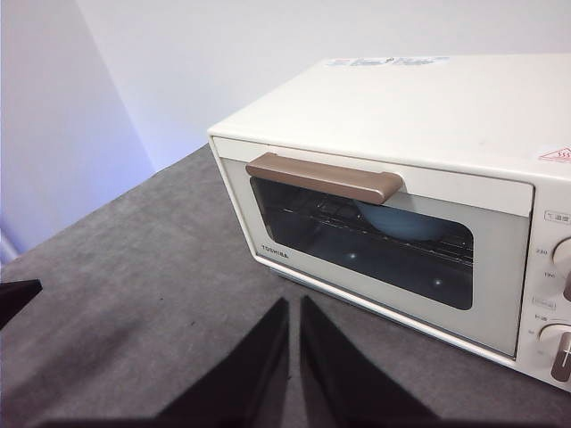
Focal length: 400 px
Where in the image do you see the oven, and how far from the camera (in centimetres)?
(x=428, y=108), 32.9 centimeters

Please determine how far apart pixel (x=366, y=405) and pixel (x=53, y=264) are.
~70.8 centimeters

